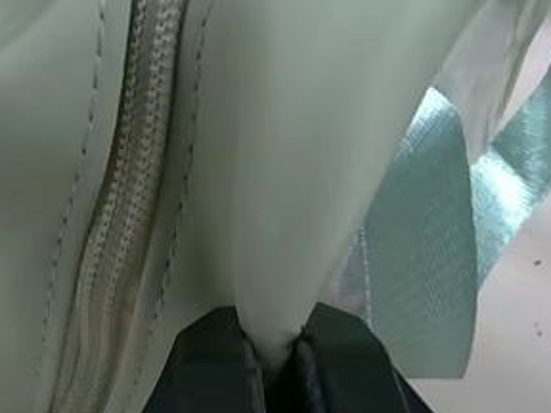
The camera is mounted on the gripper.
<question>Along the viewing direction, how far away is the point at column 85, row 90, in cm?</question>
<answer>9.8</answer>
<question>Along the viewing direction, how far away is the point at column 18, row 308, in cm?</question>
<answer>10.8</answer>
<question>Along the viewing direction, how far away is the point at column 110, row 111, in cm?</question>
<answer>9.8</answer>
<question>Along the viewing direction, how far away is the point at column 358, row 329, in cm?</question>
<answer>8.2</answer>
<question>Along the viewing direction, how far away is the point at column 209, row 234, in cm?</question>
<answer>10.0</answer>
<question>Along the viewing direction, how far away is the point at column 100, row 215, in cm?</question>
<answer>10.3</answer>
